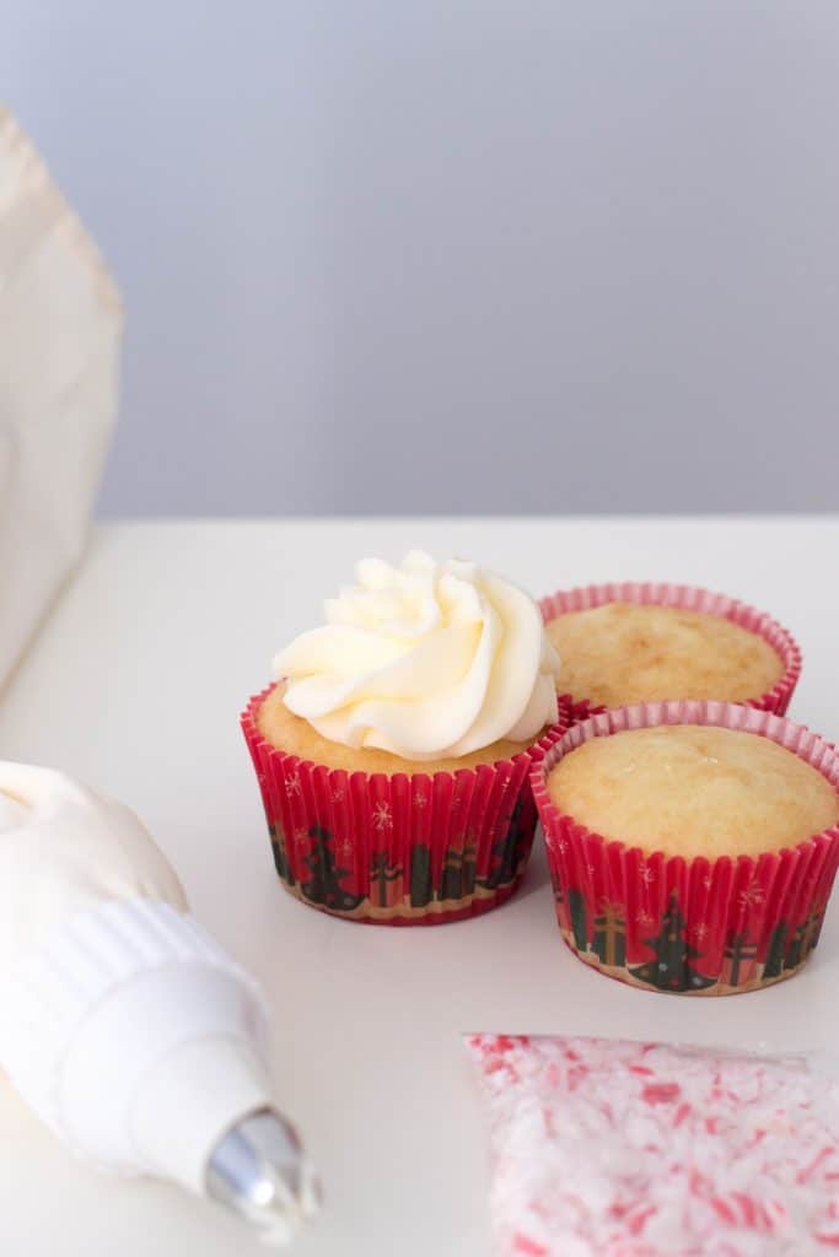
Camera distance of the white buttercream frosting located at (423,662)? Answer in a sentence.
It's 0.547 meters away.
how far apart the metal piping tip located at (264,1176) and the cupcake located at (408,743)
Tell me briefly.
About 0.142 meters.
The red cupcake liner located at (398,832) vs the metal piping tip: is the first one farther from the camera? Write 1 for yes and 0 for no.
1
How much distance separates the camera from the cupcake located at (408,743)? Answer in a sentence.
Its depth is about 0.542 meters.
